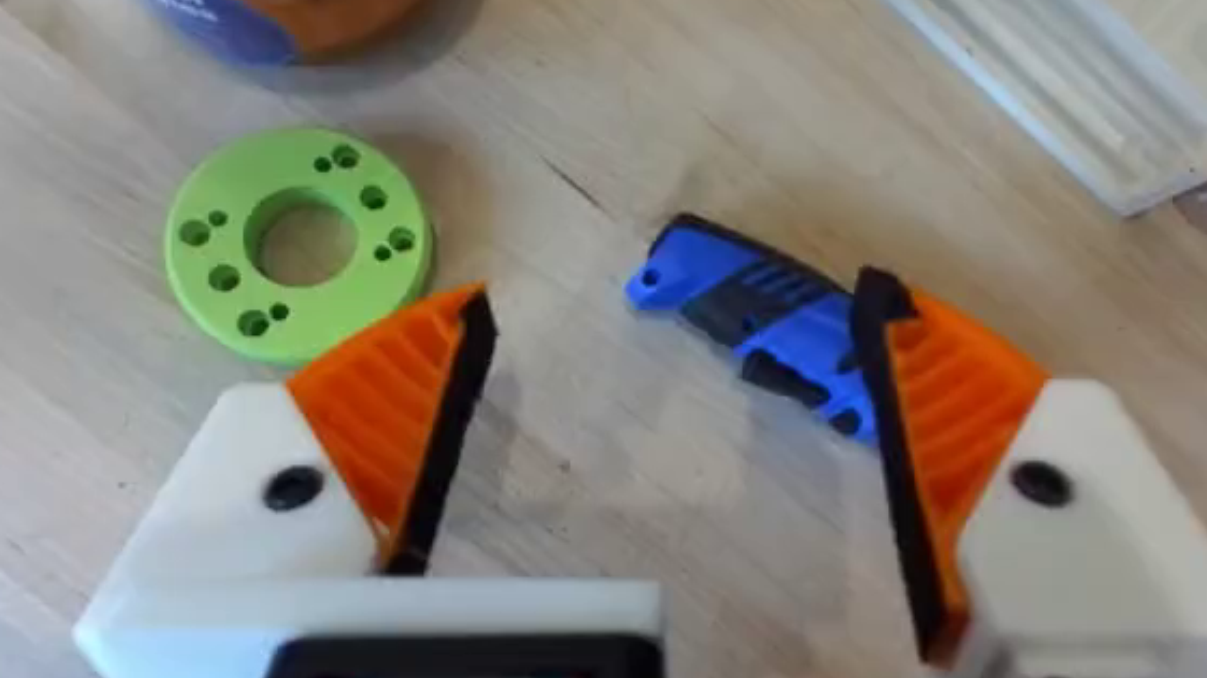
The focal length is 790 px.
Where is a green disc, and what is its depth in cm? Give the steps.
Location: (282, 171)
Edge pixels: (181, 304), (401, 173)
Size in the image = √((401 - 181)² + (304 - 173)²) = 256 px
True size ≈ 8.9 cm
Distance = focal length × true size / size in the image = 790 × 8.9 / 256 = 27.5 cm
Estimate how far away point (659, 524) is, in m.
0.305
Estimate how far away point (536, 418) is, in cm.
30.7
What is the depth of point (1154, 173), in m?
0.388
